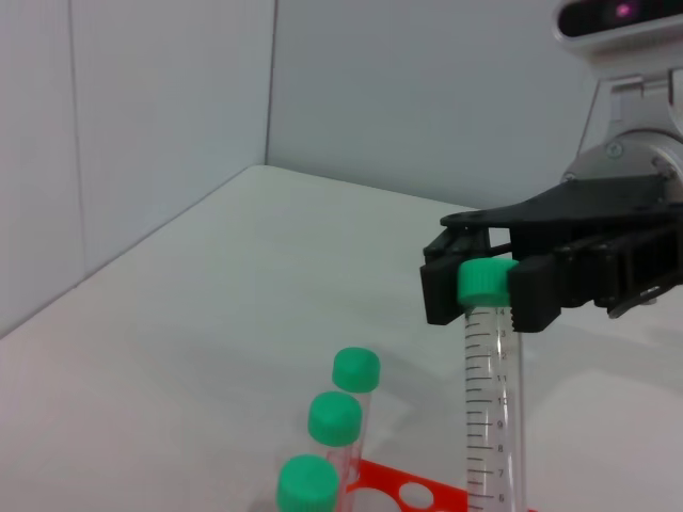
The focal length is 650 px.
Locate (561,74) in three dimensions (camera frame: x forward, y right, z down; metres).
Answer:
(0.727, 0.252, -0.205)

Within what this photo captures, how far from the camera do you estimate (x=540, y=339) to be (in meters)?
0.552

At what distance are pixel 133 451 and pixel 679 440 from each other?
36.4cm

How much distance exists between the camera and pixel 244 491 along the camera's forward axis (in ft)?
1.193

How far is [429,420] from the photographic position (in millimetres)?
439

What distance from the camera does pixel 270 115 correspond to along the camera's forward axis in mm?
833

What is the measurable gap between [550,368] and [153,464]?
0.309m

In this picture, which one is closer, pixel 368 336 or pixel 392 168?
pixel 368 336

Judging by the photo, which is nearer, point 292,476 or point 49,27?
point 292,476

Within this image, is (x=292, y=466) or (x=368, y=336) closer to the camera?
(x=292, y=466)

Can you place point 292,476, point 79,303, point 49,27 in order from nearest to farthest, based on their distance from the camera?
point 292,476, point 49,27, point 79,303

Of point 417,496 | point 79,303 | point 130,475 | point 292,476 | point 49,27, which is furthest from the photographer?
point 79,303

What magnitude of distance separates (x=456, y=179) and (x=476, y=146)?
0.157ft

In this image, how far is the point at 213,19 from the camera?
63.9 centimetres

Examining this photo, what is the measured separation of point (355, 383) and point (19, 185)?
289mm

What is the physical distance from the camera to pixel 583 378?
509 mm

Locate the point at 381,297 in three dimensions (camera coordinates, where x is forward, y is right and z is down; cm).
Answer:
(58.0, 4.2, 3.4)

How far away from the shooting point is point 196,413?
414 mm

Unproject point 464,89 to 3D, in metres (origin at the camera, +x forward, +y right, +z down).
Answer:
(0.759, 0.152, -0.198)

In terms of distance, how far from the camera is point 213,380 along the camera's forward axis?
44.6cm

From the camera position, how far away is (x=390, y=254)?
66.1 cm

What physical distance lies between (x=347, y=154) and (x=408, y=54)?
0.466 feet

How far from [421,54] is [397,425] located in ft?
1.572
